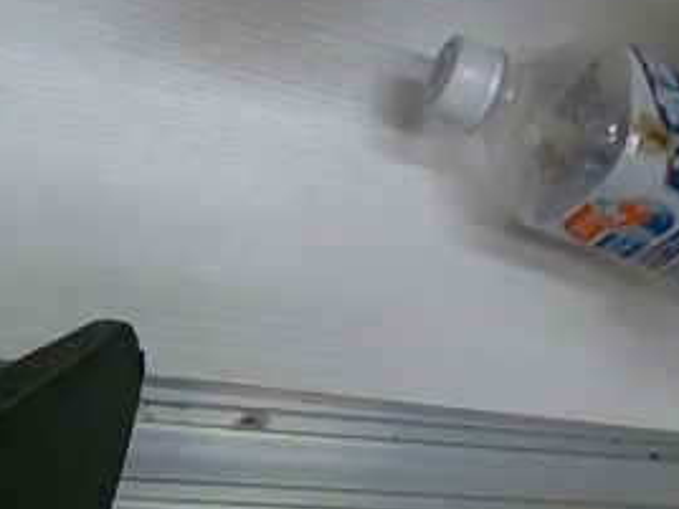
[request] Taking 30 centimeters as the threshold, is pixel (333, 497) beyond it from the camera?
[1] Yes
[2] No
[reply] 1
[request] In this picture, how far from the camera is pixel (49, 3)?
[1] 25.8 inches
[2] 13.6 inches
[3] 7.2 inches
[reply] 2
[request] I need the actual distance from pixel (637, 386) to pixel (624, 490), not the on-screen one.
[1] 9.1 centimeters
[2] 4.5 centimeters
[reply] 2
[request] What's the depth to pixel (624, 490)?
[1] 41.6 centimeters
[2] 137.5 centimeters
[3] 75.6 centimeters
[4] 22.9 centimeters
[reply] 1
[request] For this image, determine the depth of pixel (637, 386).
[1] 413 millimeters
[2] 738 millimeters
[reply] 1
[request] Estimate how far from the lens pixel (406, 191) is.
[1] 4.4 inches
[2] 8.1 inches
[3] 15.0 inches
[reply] 3
